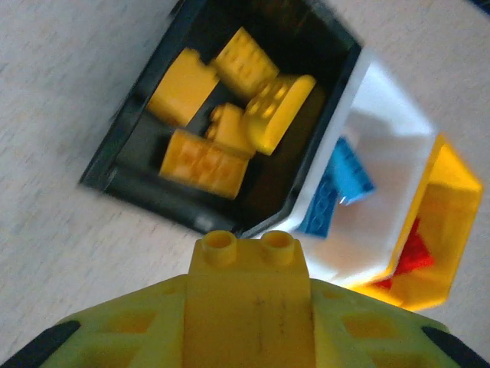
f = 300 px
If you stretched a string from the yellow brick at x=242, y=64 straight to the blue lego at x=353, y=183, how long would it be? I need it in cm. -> About 14.1cm.
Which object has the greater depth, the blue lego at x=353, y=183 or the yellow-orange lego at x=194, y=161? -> The blue lego.
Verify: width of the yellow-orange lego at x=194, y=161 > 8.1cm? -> Nope.
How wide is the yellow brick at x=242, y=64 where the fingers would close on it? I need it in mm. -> About 39mm.
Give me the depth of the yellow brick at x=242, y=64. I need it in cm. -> About 23.3cm.
